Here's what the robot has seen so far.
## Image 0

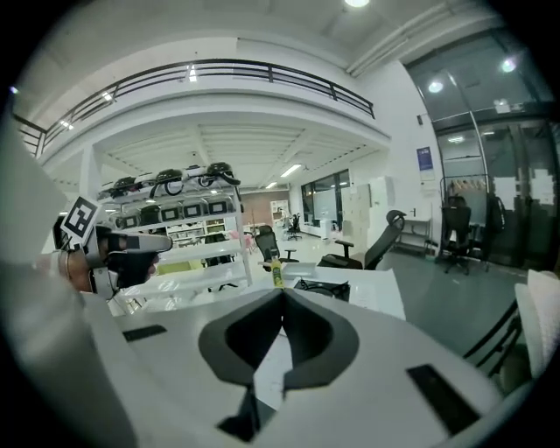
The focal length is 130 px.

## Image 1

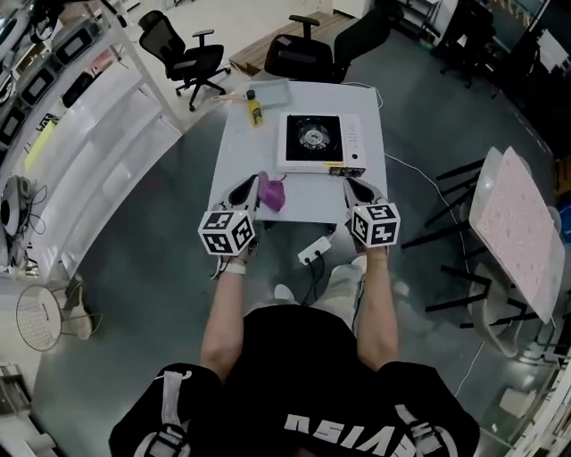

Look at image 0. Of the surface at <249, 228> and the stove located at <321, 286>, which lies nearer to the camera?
The stove located at <321, 286>
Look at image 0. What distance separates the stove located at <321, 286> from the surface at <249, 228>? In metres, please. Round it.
5.8m
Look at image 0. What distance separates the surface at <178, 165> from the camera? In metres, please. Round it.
2.7m
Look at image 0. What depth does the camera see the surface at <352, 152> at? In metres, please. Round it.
3.2m
